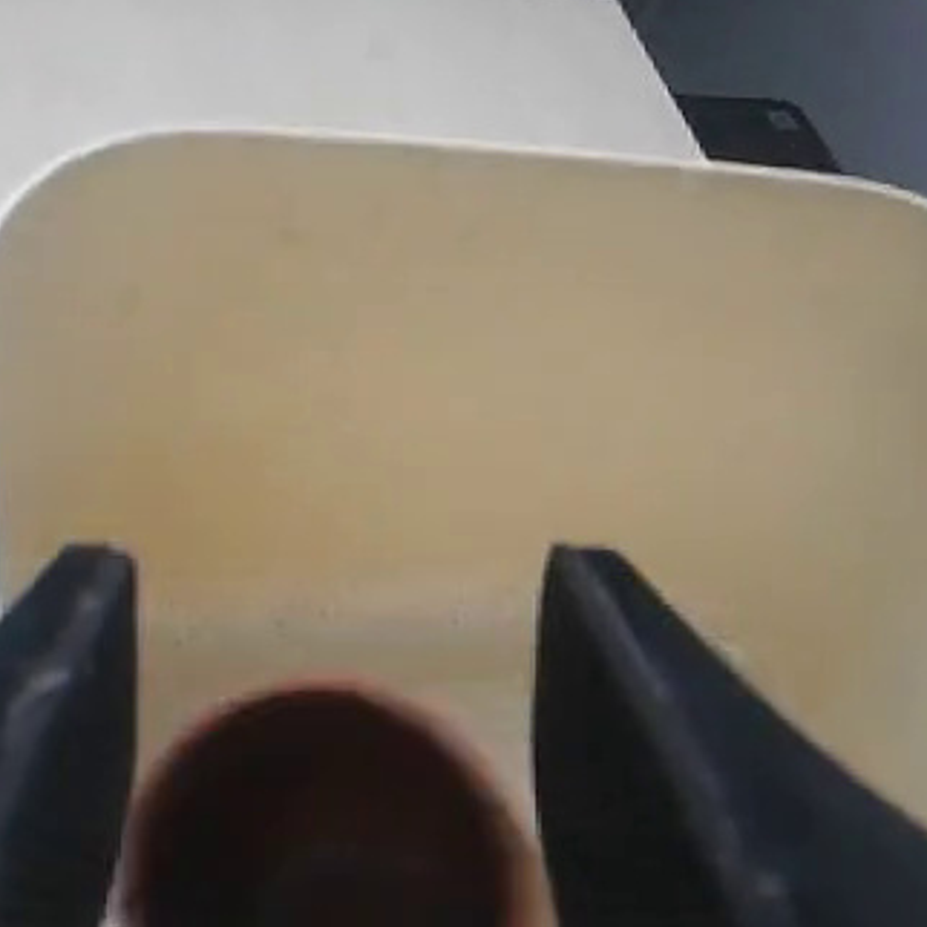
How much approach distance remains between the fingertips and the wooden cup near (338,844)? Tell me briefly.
5.8 in forward.
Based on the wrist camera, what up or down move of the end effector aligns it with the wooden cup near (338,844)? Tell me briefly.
That's 6.1 in down, gripper frame.
